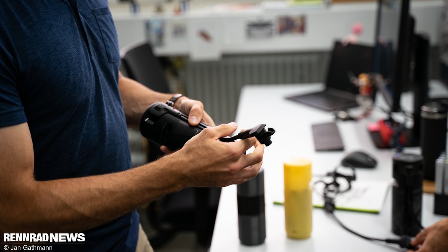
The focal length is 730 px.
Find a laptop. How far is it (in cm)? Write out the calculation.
Position in the image: (340, 78)
Edges: (317, 107), (366, 45)
Size in pixels = sqrt((366 - 317)^2 + (107 - 45)^2) = 79 px
Real size ≈ 30.5 cm
Distance from the camera = focal length * real size / size in pixels = 730 * 30.5 / 79 = 281.8 cm
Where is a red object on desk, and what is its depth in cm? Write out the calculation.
Position in the image: (388, 133)
Edges: (378, 124), (403, 144)
Size in pixels = sqrt((403 - 378)^2 + (144 - 124)^2) = 32 px
Real size ≈ 9.4 cm
Distance from the camera = focal length * real size / size in pixels = 730 * 9.4 / 32 = 214.4 cm
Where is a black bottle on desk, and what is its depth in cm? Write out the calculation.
Position in the image: (407, 194)
Edges: (405, 234), (408, 153)
Size in pixels = sqrt((408 - 405)^2 + (234 - 153)^2) = 81 px
Real size ≈ 17.8 cm
Distance from the camera = focal length * real size / size in pixels = 730 * 17.8 / 81 = 160.4 cm
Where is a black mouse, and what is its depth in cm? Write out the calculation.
Position in the image: (359, 160)
Edges: (343, 158), (376, 162)
Size in pixels = sqrt((376 - 343)^2 + (162 - 158)^2) = 33 px
Real size ≈ 8.9 cm
Distance from the camera = focal length * real size / size in pixels = 730 * 8.9 / 33 = 196.9 cm
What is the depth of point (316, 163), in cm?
205.2
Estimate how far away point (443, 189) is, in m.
1.679
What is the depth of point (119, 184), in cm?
143.3
